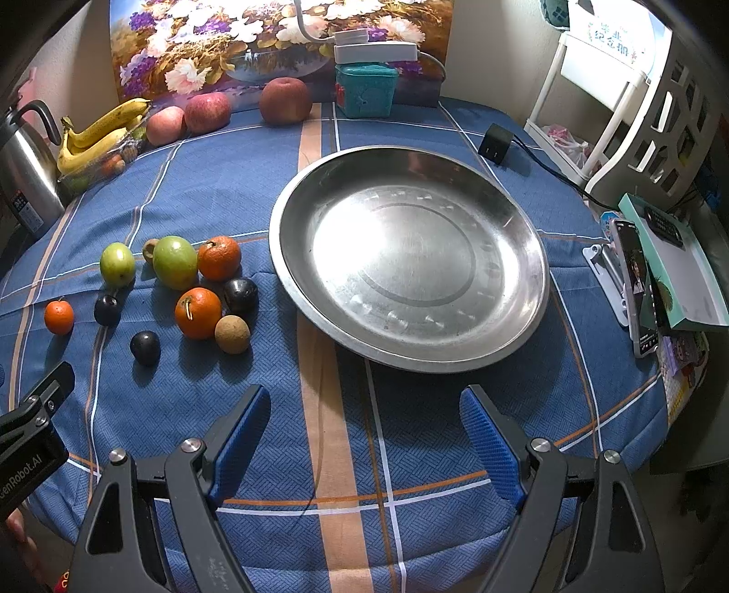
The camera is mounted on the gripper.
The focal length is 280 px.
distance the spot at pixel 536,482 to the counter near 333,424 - 13.1 cm
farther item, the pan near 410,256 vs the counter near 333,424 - the pan
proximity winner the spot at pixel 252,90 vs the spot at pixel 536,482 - the spot at pixel 536,482
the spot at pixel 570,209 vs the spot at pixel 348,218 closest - the spot at pixel 348,218
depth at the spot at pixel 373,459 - 15.6 cm
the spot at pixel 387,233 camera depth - 23.6 cm
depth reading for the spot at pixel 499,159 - 30.9 cm
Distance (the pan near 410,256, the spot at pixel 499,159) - 23.4 cm
